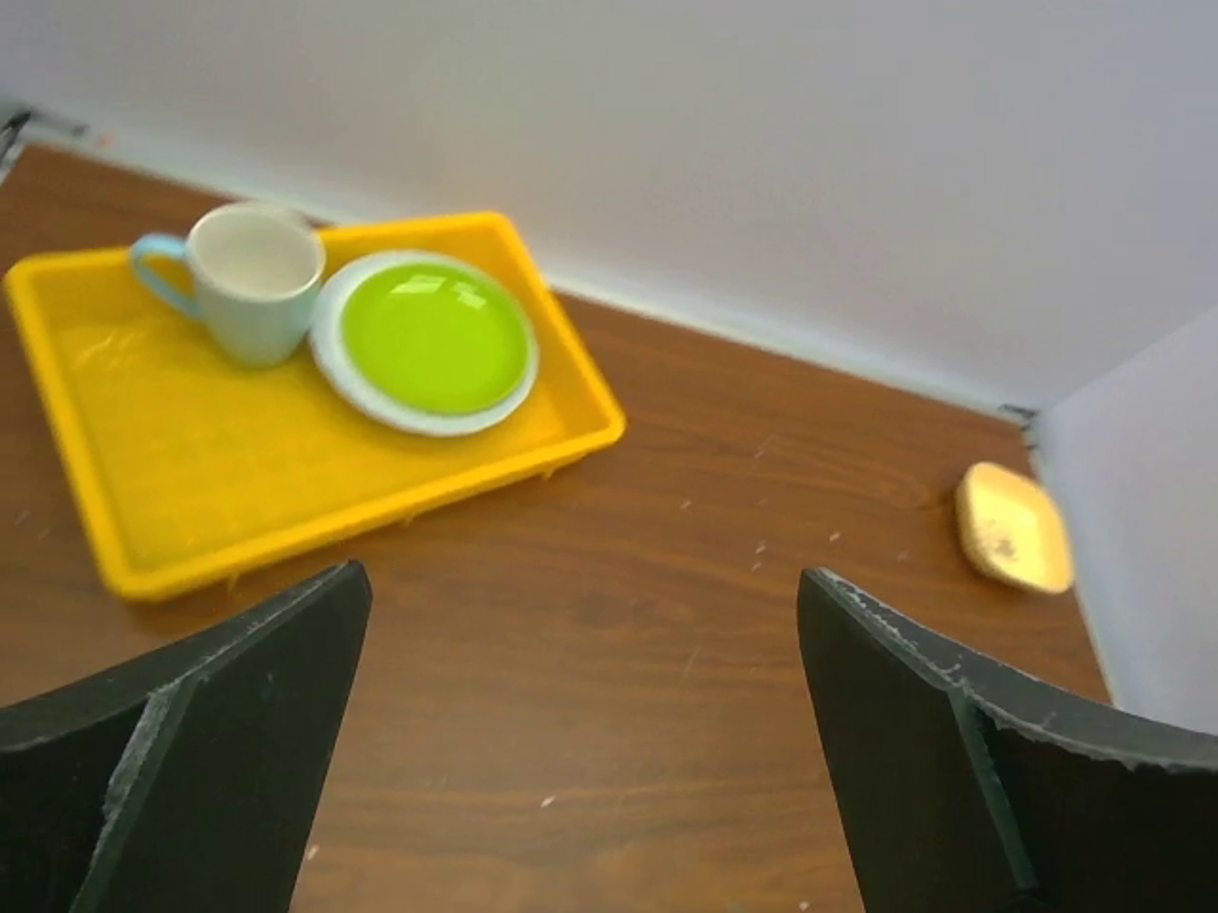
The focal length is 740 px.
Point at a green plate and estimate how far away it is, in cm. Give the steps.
Location: (438, 337)
Edges: (344, 319), (528, 356)
Size in pixels = √((528 - 344)² + (356 - 319)²) = 188 px
Actual size ≈ 15.0 cm
Distance from the camera = focal length · actual size / size in pixels = 740 · 15.0 / 188 = 59.0 cm
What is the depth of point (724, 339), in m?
0.81
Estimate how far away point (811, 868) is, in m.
0.56
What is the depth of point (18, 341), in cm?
51.3
